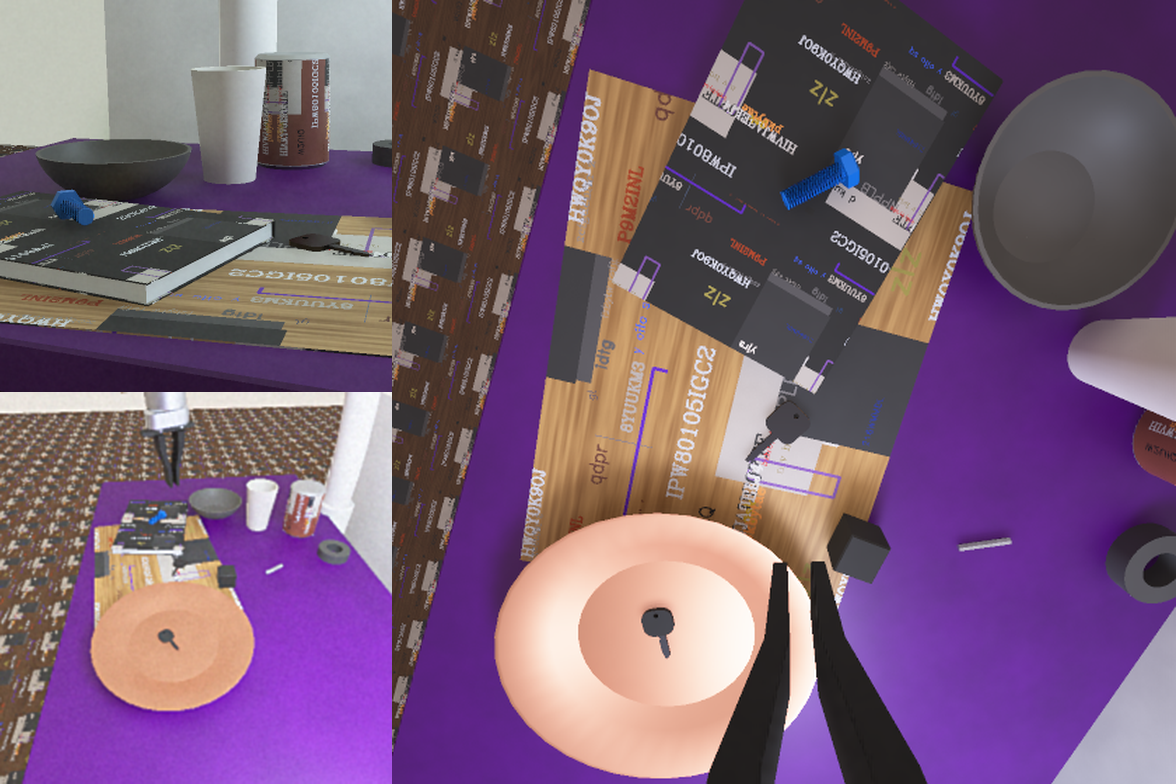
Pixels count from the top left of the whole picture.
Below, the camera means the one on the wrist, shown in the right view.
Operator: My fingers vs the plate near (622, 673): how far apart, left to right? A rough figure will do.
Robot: 14 centimetres to the left
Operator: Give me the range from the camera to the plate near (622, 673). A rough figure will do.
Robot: 35 centimetres
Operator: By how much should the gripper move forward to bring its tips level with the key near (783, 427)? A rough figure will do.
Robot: 17 centimetres
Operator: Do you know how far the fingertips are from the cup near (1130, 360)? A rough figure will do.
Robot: 25 centimetres
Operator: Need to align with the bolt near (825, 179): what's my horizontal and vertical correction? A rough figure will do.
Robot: 2 centimetres to the right and 16 centimetres up
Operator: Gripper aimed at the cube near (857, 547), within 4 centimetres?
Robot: no
